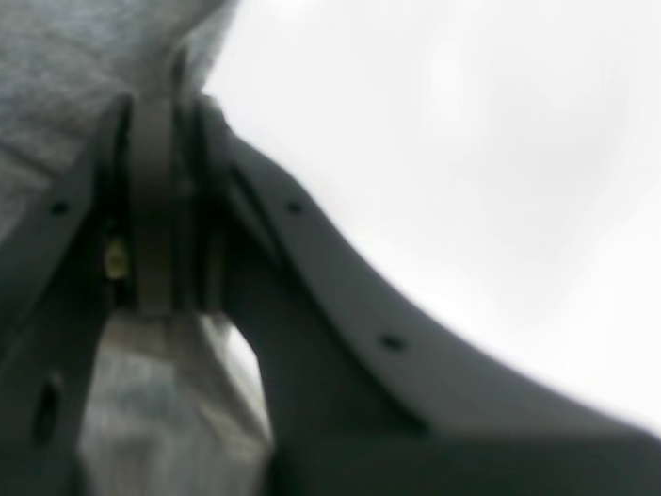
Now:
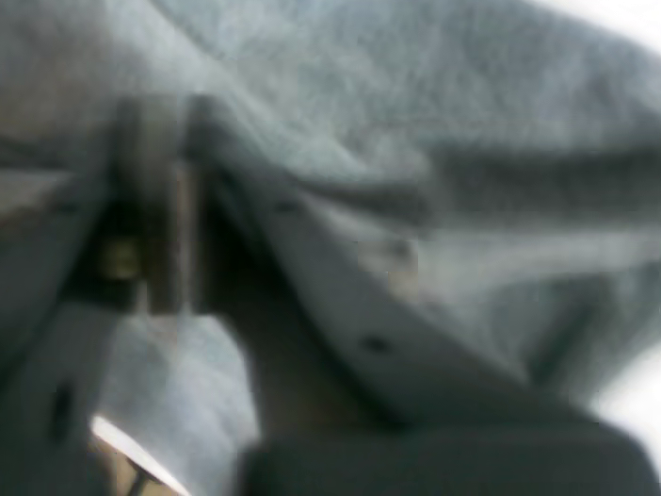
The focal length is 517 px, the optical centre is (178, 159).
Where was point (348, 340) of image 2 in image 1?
on the gripper
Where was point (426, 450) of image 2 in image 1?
on the gripper
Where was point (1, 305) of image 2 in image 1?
on the gripper
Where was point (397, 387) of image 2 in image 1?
on the gripper
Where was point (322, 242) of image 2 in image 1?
on the gripper
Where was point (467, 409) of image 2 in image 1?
on the gripper
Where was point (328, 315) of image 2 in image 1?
on the gripper
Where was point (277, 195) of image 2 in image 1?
on the gripper
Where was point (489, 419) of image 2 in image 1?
on the gripper
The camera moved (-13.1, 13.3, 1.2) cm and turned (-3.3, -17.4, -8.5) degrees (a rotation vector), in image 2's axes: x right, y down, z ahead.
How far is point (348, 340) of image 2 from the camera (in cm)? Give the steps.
Same point in image 1: it moves with the camera, so can't triangulate
Estimated depth ≈ 5.7 cm
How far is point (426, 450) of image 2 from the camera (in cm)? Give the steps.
Same point in image 1: it moves with the camera, so can't triangulate
Estimated depth ≈ 3.8 cm
